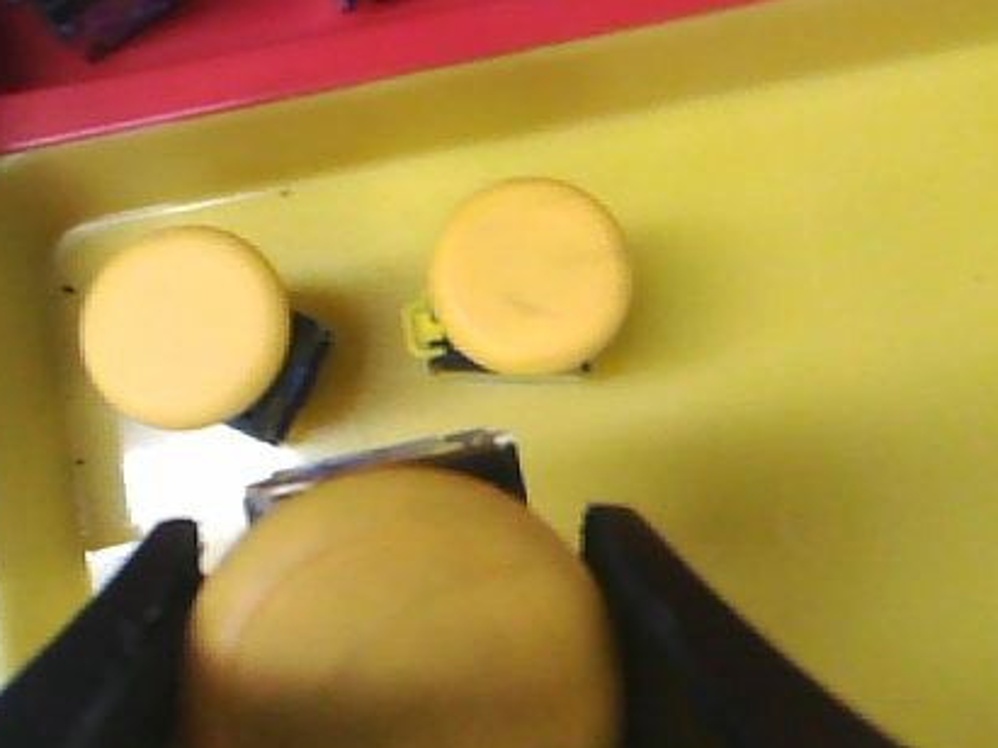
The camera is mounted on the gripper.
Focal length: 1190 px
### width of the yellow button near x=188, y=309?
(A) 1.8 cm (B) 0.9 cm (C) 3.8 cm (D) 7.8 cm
C

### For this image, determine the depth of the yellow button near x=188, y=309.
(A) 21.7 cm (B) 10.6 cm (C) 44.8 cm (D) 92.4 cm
A

